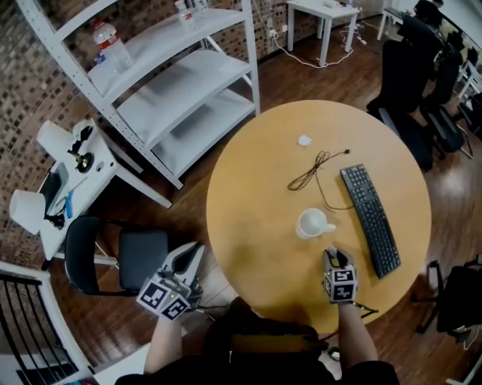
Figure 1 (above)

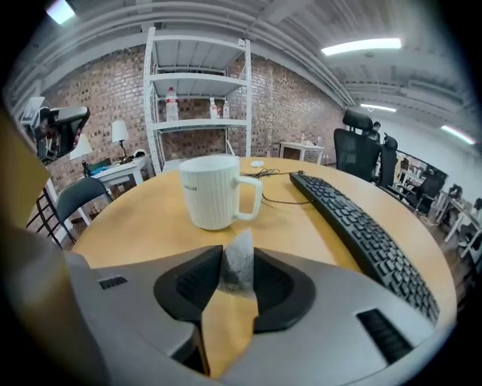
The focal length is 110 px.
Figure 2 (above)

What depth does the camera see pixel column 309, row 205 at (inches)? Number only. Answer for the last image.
9

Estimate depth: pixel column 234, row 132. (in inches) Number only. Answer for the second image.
65

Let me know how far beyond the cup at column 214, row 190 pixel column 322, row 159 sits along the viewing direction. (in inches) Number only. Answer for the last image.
115

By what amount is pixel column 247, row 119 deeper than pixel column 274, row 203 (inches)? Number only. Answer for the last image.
32

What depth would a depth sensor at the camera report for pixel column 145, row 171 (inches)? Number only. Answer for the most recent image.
50

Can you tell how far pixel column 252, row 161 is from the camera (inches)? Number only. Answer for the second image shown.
23

